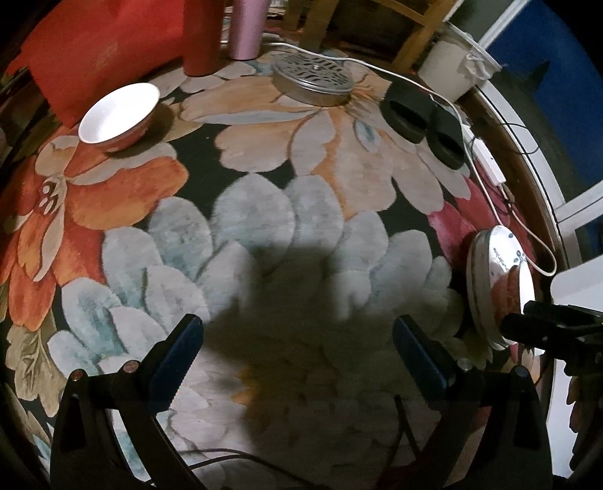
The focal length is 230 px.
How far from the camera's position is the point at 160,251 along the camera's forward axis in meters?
0.188

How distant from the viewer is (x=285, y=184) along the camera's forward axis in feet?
0.803

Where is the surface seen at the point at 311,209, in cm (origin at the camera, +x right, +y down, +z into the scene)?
(1.1, -4.5, 24.4)

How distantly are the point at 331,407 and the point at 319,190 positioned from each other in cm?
22.7

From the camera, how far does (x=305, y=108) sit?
0.296 metres

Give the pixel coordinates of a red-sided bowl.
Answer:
(118, 113)

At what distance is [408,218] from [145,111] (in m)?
0.350

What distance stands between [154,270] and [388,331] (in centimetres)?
24.0

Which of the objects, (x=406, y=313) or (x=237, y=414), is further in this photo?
(x=406, y=313)

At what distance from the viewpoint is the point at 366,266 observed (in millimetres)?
241

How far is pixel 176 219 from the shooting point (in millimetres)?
201

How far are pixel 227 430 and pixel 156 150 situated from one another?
11.85 inches

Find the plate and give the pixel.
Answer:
(498, 286)

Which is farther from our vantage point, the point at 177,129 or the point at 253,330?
the point at 177,129

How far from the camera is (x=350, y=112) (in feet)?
1.061

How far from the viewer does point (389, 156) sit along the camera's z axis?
31.2 cm

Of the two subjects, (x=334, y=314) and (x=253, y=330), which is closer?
(x=253, y=330)

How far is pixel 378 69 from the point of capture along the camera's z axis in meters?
0.421

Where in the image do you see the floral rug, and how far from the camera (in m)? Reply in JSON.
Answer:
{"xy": [264, 210], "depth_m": 0.229}

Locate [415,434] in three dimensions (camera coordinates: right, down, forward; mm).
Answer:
(139, 222, 192)
